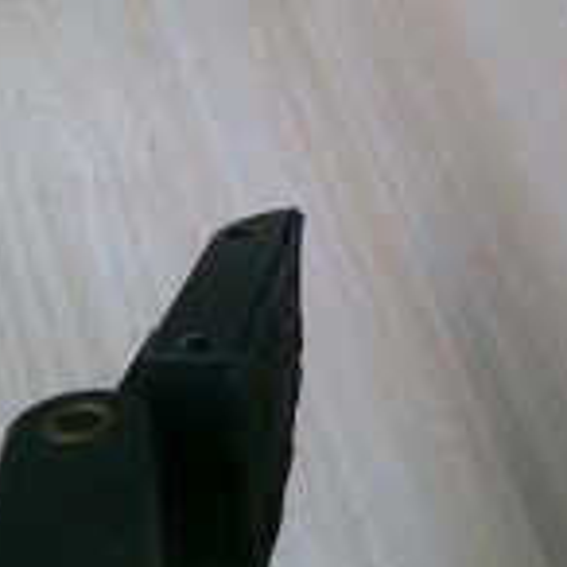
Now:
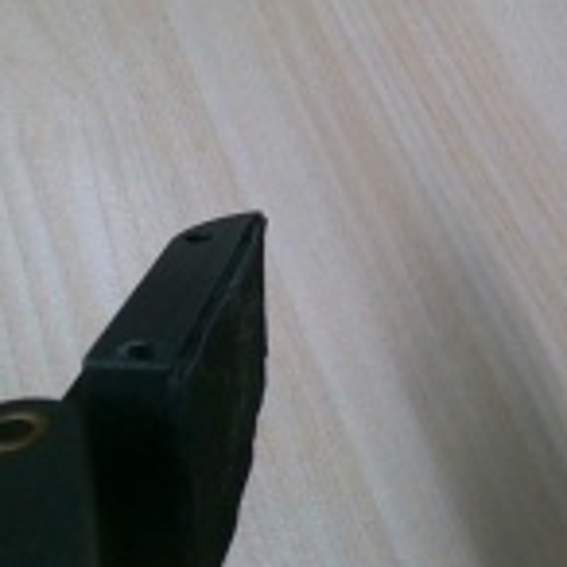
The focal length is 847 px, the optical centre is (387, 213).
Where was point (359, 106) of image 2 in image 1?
[362, 169]
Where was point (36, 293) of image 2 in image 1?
[53, 338]
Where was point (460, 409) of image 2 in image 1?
[449, 470]
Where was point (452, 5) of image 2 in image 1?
[455, 69]
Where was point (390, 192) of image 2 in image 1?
[390, 256]
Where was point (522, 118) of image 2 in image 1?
[519, 189]
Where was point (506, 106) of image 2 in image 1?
[504, 176]
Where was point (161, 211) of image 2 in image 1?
[171, 264]
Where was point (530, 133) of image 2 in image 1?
[526, 205]
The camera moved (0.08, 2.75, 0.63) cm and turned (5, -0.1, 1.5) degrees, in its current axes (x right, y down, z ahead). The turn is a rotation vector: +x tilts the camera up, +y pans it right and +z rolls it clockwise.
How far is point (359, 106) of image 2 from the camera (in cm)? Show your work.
In image 1: (362, 169)
Lens distortion: small
Corrected for the turn = (362, 169) rotated by (-5, 0.1, -1.5) degrees = (363, 244)
Disparity in y = 244 − 106 = 138 px
Pixels from centre = 244 − 213 = 31 px
Depth = (focal length × move down − pixels from centre × move ahead) ÷ disparity = (847 × 2.75 − 31 × 0.63) ÷ 138 = (2329.25 − 19.53) ÷ 138 = 2309.72 ÷ 138 = 16.7 cm
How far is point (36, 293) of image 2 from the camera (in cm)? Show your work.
In image 1: (53, 338)
Lens distortion: small
Corrected for the turn = (53, 338) rotated by (-5, 0.1, -1.5) degrees = (53, 423)
Disparity in y = 423 − 293 = 130 px
Pixels from centre = 423 − 213 = 210 px
Depth = (focal length × move down − pixels from centre × move ahead) ÷ disparity = (847 × 2.75 − 210 × 0.63) ÷ 130 = (2329.25 − 132.3) ÷ 130 = 2196.95 ÷ 130 = 16.9 cm
